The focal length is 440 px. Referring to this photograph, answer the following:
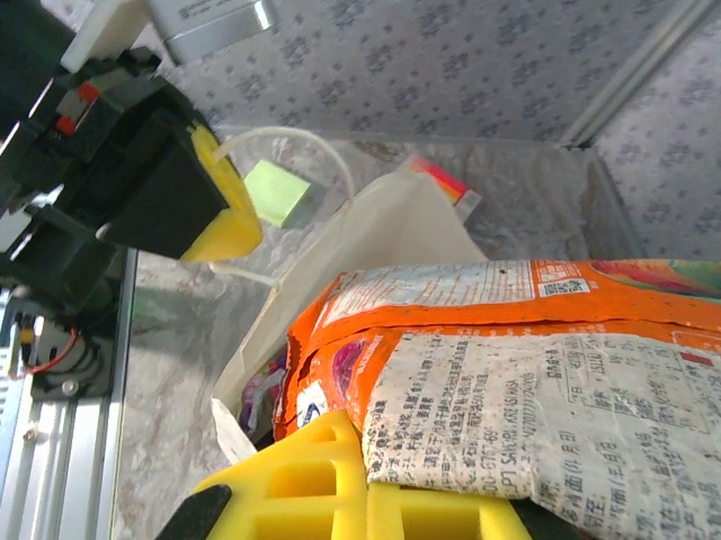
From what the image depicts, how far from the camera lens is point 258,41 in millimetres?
562

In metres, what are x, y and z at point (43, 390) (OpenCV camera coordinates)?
(-0.309, 0.117, 0.423)

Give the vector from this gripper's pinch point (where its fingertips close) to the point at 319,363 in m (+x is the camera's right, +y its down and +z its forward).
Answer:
(-0.011, -0.013, 0.010)

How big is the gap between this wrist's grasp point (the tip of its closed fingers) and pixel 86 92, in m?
0.143

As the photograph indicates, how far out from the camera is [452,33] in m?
0.590

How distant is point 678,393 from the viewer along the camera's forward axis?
0.213ft

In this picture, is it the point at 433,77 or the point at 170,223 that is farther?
the point at 433,77

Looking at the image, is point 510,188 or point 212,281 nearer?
point 212,281

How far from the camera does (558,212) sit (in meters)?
0.679

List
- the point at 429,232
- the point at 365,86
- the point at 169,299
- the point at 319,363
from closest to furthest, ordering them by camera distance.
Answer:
1. the point at 319,363
2. the point at 429,232
3. the point at 169,299
4. the point at 365,86

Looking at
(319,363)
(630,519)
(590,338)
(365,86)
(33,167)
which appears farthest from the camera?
(365,86)

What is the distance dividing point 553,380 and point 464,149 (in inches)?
26.65

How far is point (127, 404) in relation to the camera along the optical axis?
438 mm

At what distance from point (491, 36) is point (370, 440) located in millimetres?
663

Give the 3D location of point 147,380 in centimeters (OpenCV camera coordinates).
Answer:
(-22.2, 11.4, 45.2)

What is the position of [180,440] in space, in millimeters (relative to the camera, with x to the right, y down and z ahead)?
(-180, 169, 433)

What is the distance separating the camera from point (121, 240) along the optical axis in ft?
0.628

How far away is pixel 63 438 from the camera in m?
0.415

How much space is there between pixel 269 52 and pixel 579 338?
606 millimetres

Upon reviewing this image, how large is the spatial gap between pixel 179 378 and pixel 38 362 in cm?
13.3

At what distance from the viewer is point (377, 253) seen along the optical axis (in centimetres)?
37.6

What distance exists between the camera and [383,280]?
114 mm

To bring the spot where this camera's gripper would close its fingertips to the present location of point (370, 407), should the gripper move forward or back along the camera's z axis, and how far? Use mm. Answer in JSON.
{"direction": "back", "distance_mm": 21}

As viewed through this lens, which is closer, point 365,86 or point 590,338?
point 590,338

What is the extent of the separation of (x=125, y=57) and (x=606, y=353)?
0.685 feet

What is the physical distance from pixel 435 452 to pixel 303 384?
55 millimetres

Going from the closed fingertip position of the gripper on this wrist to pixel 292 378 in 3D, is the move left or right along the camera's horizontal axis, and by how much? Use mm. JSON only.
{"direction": "left", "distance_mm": 20}
